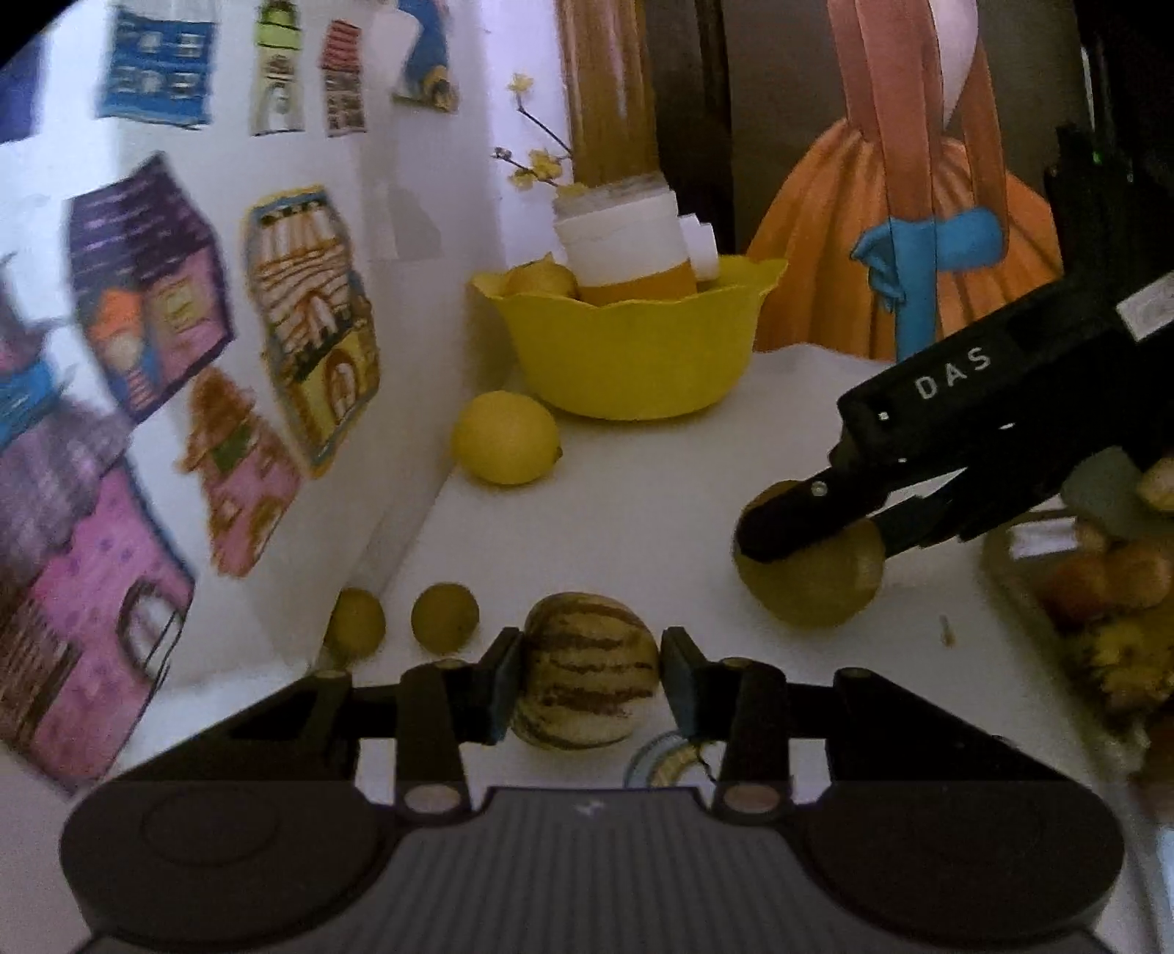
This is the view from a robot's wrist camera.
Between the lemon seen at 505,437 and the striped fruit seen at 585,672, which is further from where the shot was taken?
The lemon
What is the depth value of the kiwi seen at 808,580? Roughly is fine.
18 cm
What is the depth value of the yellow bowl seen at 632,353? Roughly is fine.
31 cm
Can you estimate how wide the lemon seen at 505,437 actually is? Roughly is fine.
6 cm
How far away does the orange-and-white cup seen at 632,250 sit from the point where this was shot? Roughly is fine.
32 cm
